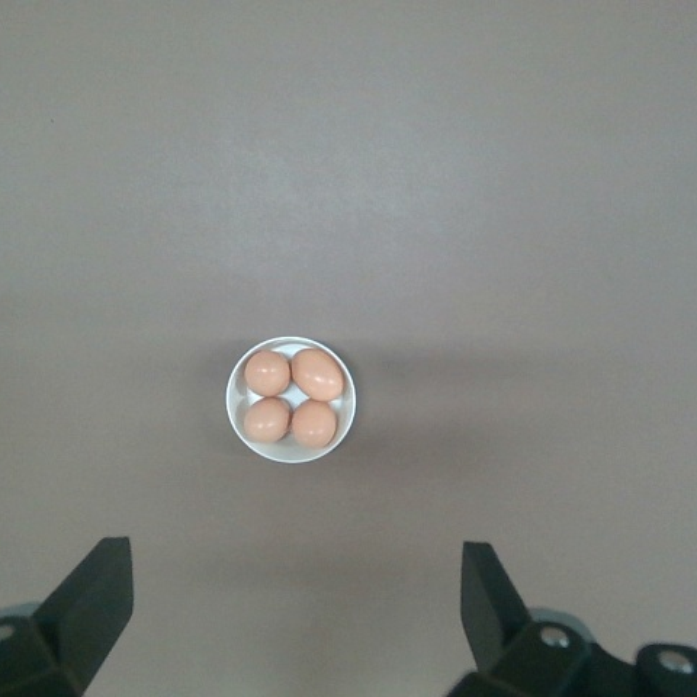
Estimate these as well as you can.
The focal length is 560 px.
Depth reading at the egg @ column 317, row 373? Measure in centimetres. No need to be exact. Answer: 52 centimeters
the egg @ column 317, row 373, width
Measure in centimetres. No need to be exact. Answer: 4 centimeters
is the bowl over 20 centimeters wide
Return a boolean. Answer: False
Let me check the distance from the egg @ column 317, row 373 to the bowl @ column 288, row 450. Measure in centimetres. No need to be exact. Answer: 8 centimeters
